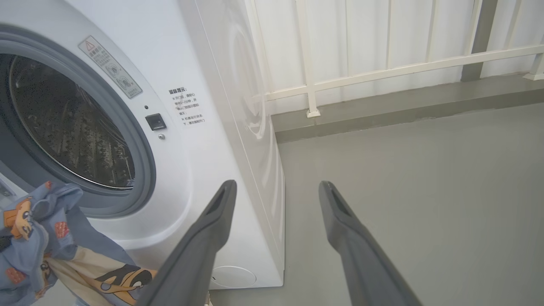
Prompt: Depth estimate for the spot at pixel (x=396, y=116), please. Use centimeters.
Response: ~89.8 centimeters.

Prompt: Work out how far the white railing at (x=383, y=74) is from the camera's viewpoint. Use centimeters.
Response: ~90.0 centimeters.

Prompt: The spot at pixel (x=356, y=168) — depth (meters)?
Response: ~0.741 meters.

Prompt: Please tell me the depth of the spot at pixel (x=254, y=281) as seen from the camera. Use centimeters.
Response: ~43.7 centimeters.

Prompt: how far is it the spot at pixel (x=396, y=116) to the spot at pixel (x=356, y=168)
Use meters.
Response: ~0.359 meters.

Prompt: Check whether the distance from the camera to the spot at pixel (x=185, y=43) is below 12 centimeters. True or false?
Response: False.

